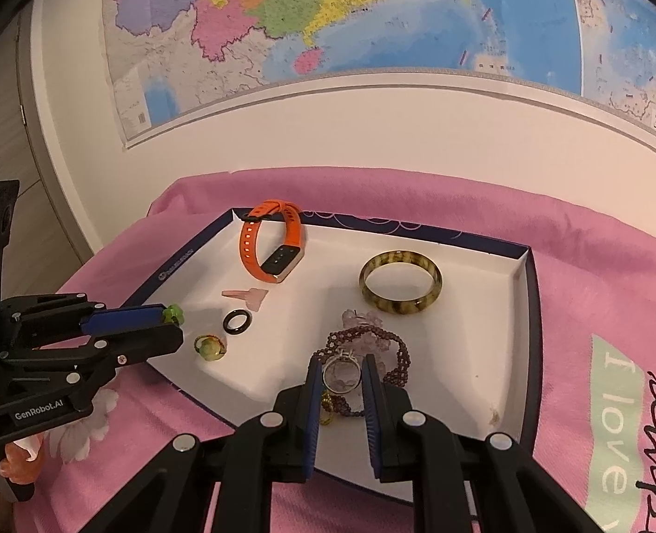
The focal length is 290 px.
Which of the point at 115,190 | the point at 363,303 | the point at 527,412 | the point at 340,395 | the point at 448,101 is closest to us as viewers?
the point at 527,412

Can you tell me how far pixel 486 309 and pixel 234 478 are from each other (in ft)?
0.605

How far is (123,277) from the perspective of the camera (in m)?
0.301

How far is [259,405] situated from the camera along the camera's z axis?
0.493 feet

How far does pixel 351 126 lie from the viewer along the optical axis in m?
0.287

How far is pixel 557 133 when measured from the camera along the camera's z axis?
182 millimetres

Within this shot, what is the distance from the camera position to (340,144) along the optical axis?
0.307 m

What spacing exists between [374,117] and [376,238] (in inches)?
5.42

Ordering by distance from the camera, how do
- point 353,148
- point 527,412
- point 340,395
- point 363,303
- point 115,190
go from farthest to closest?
point 115,190, point 353,148, point 363,303, point 340,395, point 527,412

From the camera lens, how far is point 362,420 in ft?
0.444

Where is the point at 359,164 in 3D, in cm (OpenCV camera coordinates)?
(3.5, -11.7, 31.2)

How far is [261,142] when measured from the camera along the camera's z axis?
0.353 meters

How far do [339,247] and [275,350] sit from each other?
0.113m

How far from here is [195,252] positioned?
0.271 metres

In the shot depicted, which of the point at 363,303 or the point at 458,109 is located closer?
the point at 363,303

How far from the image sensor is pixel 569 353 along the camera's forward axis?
5.16 inches

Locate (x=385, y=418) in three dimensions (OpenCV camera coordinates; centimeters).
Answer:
(1.7, 4.6, 7.6)

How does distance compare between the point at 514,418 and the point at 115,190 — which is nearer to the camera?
the point at 514,418

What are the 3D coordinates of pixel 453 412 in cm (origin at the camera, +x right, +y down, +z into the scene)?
(6.8, 7.7, 12.8)

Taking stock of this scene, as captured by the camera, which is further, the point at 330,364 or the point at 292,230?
the point at 292,230

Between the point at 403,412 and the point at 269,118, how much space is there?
0.353 meters

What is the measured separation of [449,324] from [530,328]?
0.055 metres

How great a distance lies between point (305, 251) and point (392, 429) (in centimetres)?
20.3
